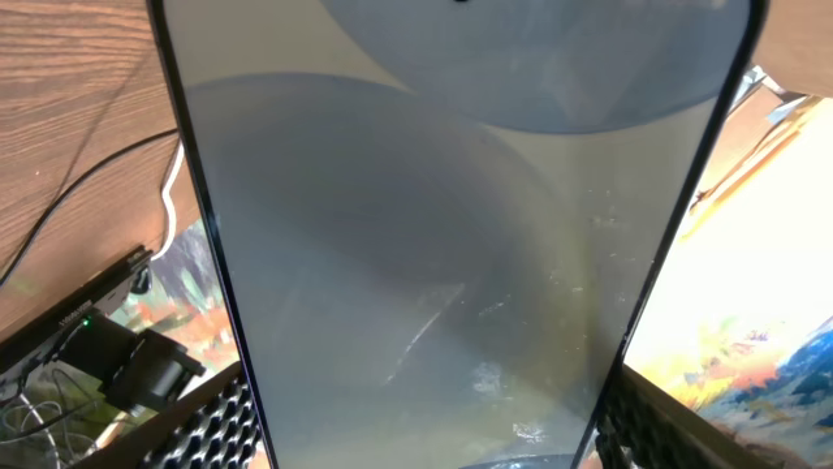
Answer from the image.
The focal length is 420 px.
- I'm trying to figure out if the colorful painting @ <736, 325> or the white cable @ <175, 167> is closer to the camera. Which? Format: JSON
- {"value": "white cable"}
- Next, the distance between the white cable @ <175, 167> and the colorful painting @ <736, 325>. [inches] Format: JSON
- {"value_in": 51.6}
